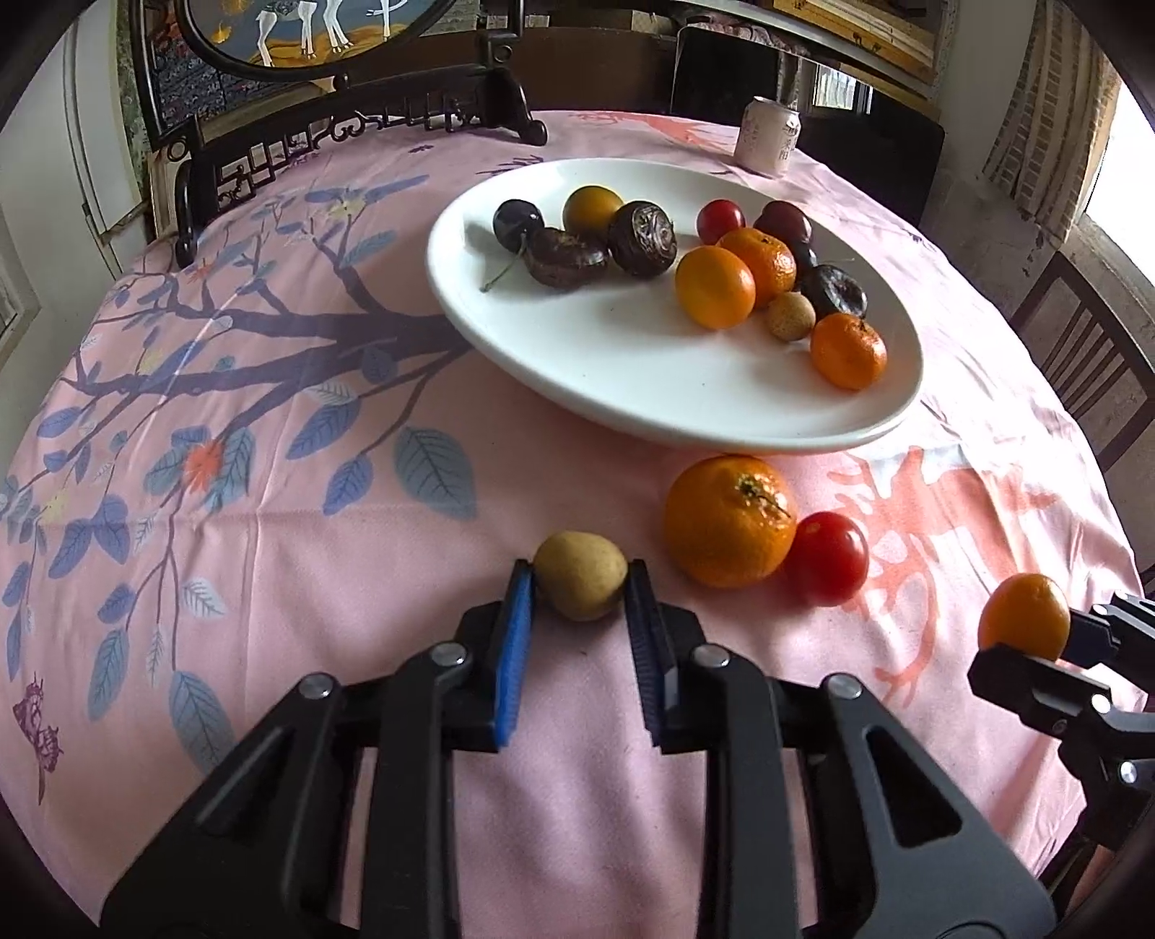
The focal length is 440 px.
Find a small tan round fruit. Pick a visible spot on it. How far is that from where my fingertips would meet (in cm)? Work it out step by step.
Where the fingertips would meet: at (577, 574), depth ≈ 13.1 cm
Small tan round fruit: at (579, 576), depth ≈ 11.2 cm
Forward = object depth - fingertip depth = 11.2 - 13.1 = -1.9 cm
Right of the fingertips ≈ 0.1 cm
Down from the fingertips ≈ -0.4 cm
Total distance = √(forward² + right² + down²) = √((-1.9)² + 0.1² + (-0.4)²) = 1.9 cm
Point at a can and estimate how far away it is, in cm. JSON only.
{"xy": [769, 136], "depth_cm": 34.9}
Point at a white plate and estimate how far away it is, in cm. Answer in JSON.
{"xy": [650, 390], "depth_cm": 17.0}
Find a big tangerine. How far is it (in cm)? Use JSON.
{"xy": [730, 521], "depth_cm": 11.3}
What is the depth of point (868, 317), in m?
0.205
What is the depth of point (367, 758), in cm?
9.3
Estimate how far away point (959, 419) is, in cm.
18.9
